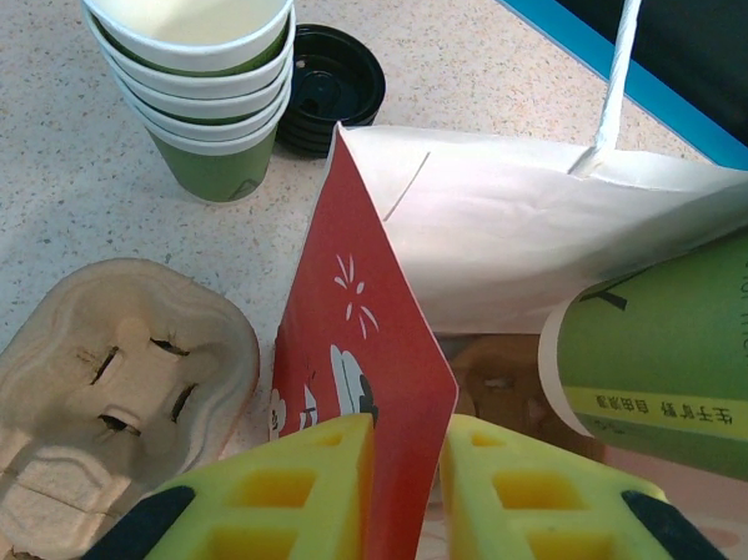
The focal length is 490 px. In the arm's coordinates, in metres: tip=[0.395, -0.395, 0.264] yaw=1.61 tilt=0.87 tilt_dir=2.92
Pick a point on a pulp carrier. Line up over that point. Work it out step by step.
Pulp carrier: at (113, 386)
Going straight down, the gripper lands at: (406, 438)
Gap right in the picture: about -0.104 m
Gap up in the picture: about 0.025 m
Picture right, in the arm's axes = (cos(yaw), sin(yaw)) = (cos(1.61), sin(1.61)) = (-0.039, 0.999)
Picture up, in the arm's axes = (-sin(yaw), cos(yaw)) = (-0.999, -0.039)
Move = gap right * picture right + gap up * picture up = -0.104 * (-0.039, 0.999) + 0.025 * (-0.999, -0.039) = (-0.021, -0.105) m
New position = tip + move = (0.395, -0.395) + (-0.021, -0.105) = (0.374, -0.500) m
Length of the move = sqrt((-0.021)^2 + (-0.105)^2) = 0.107 m
Lined up to begin with (within 0.02 m)? 0.107 >= 0.02, so no
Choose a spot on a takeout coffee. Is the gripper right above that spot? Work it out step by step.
Takeout coffee: at (681, 361)
Going straight down, the gripper lands at: (406, 438)
Gap right in the picture: about 0.086 m
Gap up in the picture: about 0.021 m
Picture right, in the arm's axes = (cos(yaw), sin(yaw)) = (cos(1.61), sin(1.61)) = (-0.039, 0.999)
Picture up, in the arm's axes = (-sin(yaw), cos(yaw)) = (-0.999, -0.039)
Move = gap right * picture right + gap up * picture up = 0.086 * (-0.039, 0.999) + 0.021 * (-0.999, -0.039) = (-0.024, 0.085) m
New position = tip + move = (0.395, -0.395) + (-0.024, 0.085) = (0.371, -0.310) m
Length of the move = sqrt((-0.024)^2 + 0.085^2) = 0.088 m
Lined up (within 0.02 m)? 0.088 >= 0.02, so no
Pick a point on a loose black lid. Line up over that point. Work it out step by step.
Loose black lid: at (331, 86)
Going straight down, the gripper lands at: (406, 438)
Gap right in the picture: about 0.001 m
Gap up in the picture: about 0.246 m
Picture right, in the arm's axes = (cos(yaw), sin(yaw)) = (cos(1.61), sin(1.61)) = (-0.039, 0.999)
Picture up, in the arm's axes = (-sin(yaw), cos(yaw)) = (-0.999, -0.039)
Move = gap right * picture right + gap up * picture up = 0.001 * (-0.039, 0.999) + 0.246 * (-0.999, -0.039) = (-0.246, -0.009) m
New position = tip + move = (0.395, -0.395) + (-0.246, -0.009) = (0.149, -0.404) m
Length of the move = sqrt((-0.246)^2 + (-0.009)^2) = 0.246 m
Lined up to begin with (within 0.02 m)? 0.246 >= 0.02, so no
